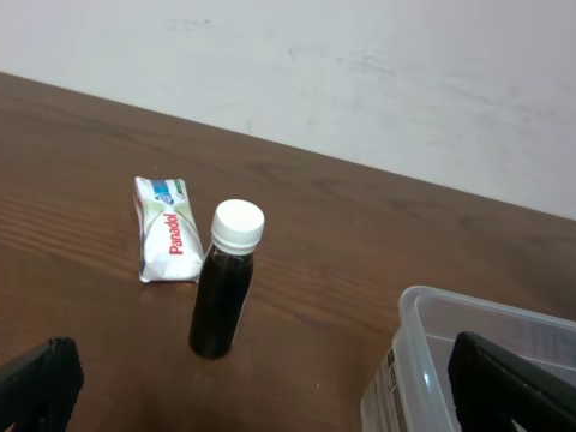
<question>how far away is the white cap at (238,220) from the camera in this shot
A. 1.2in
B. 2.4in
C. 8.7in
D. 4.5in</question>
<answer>C.</answer>
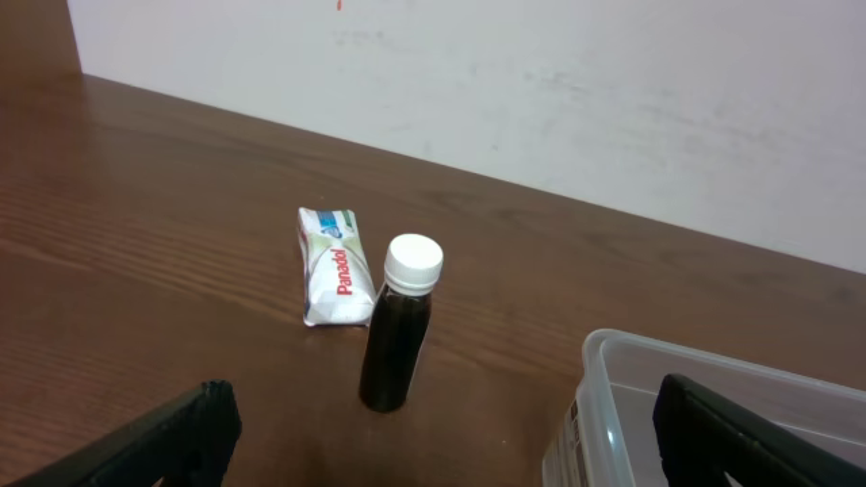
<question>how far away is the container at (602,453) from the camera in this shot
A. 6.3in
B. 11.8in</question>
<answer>A.</answer>
